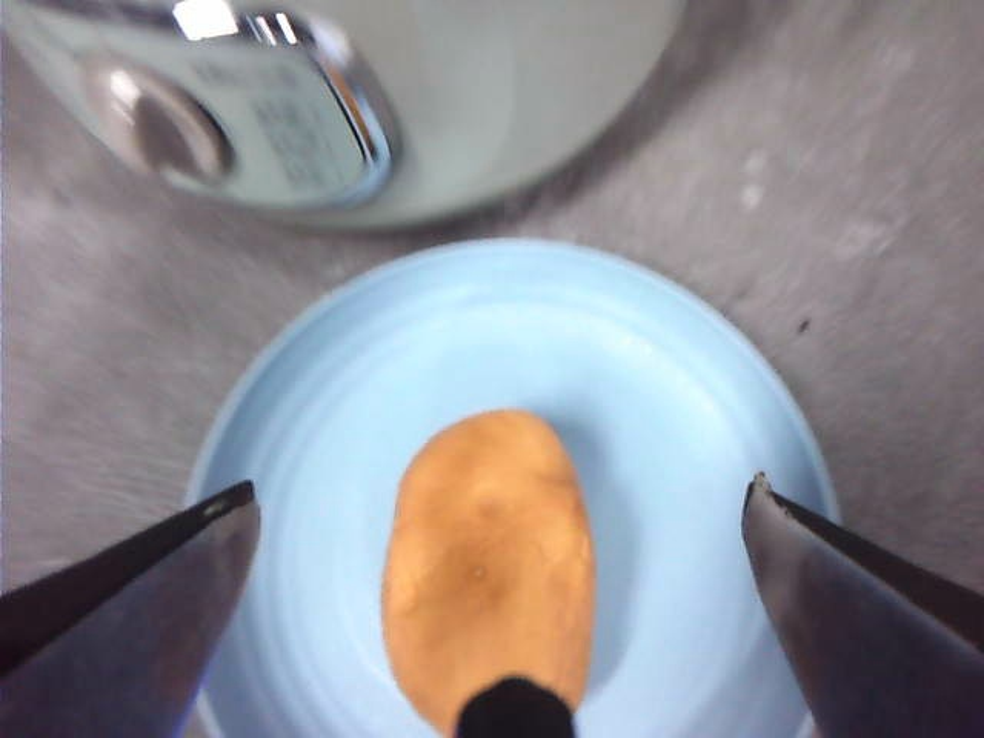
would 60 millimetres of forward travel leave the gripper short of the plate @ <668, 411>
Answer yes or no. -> yes
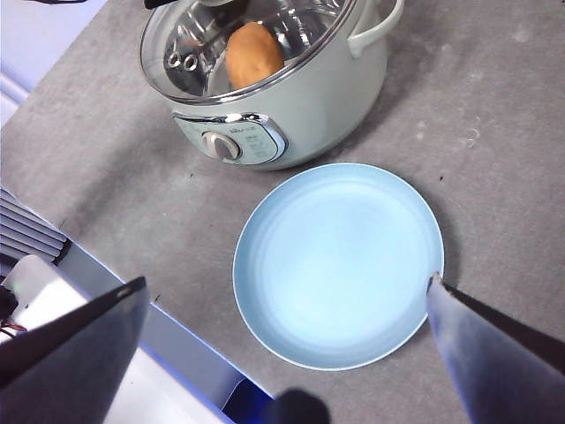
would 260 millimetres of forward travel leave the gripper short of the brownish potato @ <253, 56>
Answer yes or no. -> yes
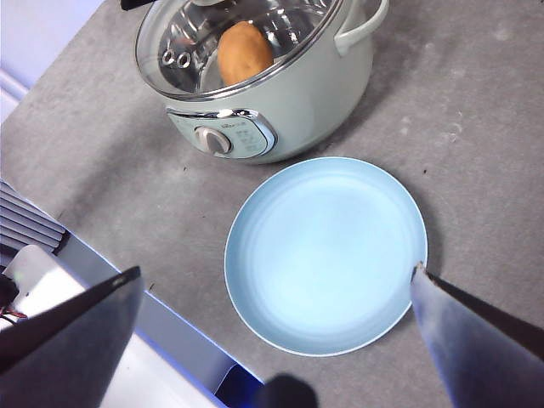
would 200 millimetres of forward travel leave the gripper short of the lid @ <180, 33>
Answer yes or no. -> yes
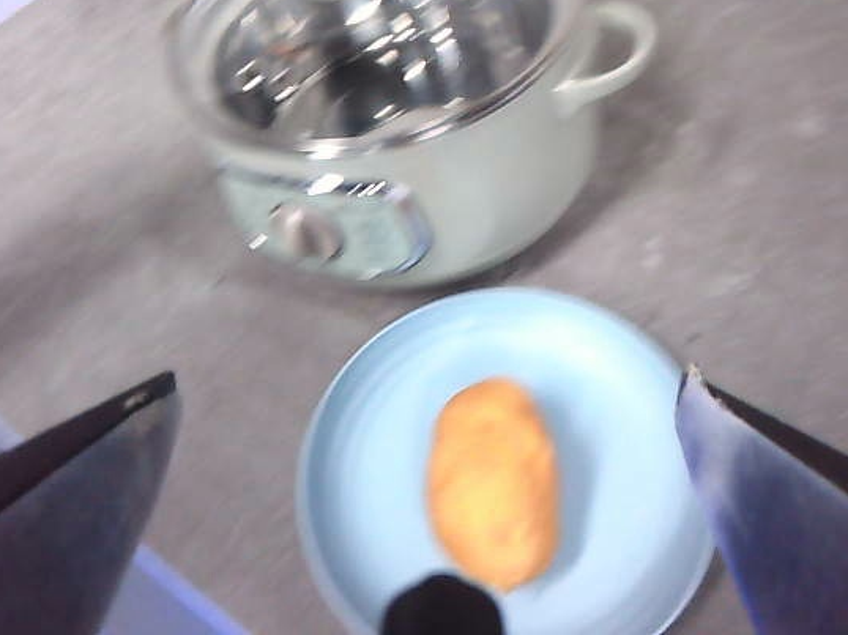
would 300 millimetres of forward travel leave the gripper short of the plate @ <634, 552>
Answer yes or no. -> no
